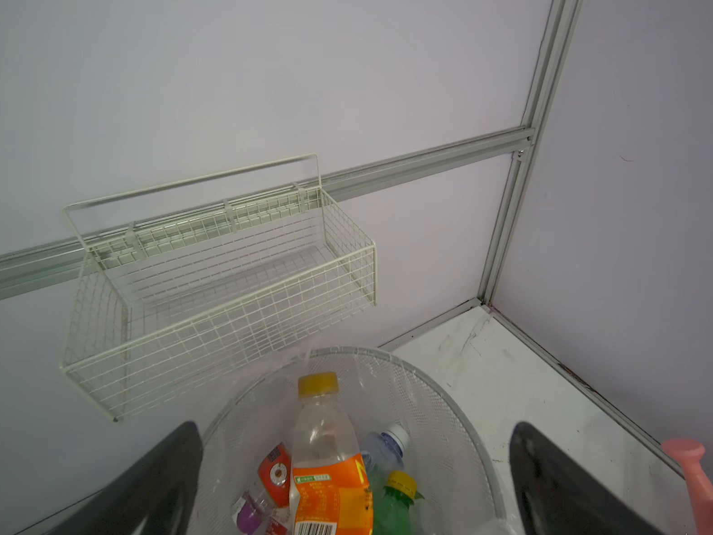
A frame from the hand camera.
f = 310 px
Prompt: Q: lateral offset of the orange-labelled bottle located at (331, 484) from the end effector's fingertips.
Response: left: 2.3 cm

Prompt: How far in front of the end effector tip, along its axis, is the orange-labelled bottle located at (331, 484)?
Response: approx. 11.3 cm

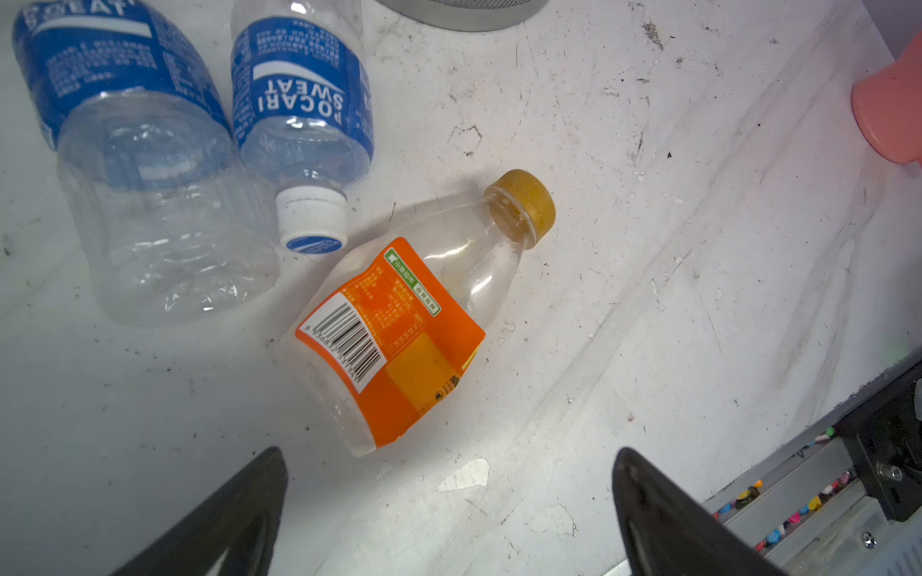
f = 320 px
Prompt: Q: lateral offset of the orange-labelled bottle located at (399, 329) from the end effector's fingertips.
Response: left: 2.5 cm

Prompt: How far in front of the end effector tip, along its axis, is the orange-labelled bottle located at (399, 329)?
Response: approx. 7.5 cm

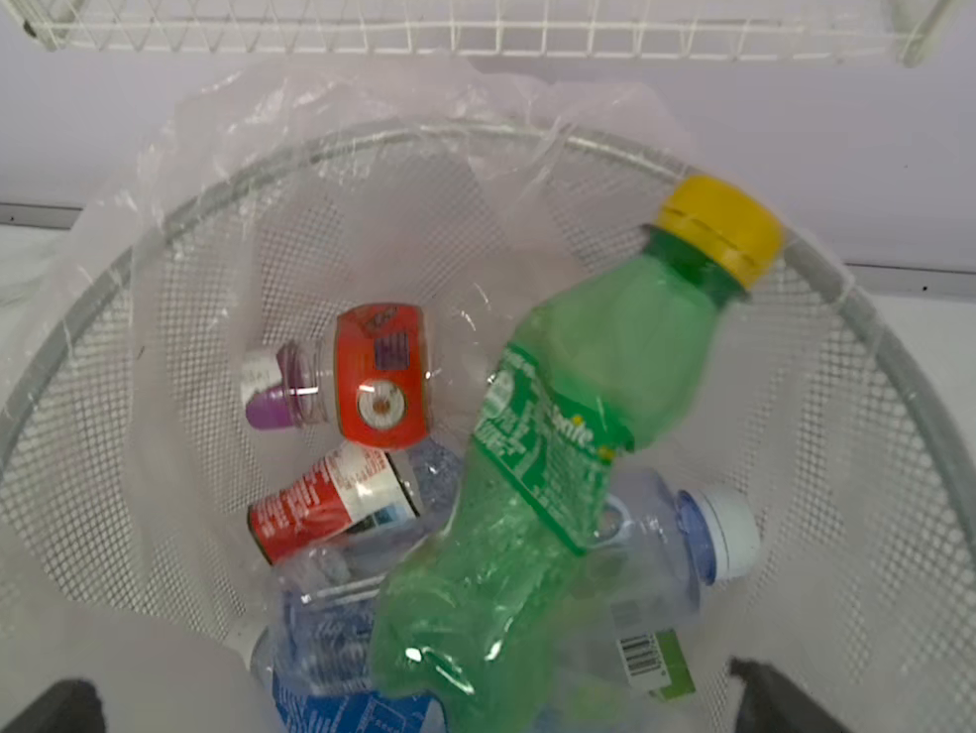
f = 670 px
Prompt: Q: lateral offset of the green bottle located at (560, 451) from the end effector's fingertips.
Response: right: 4.3 cm

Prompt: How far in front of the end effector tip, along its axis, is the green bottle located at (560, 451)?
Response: approx. 8.6 cm

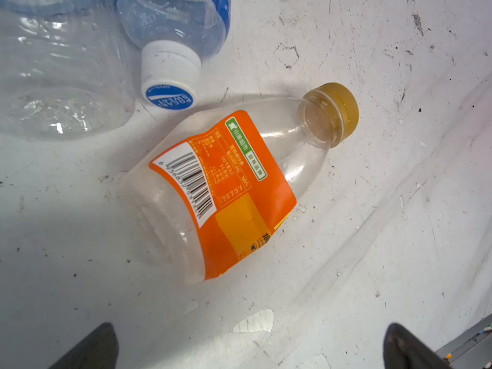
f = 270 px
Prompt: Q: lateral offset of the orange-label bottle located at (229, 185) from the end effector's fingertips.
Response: left: 1.2 cm

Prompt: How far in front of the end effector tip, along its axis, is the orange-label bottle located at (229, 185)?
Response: approx. 7.8 cm

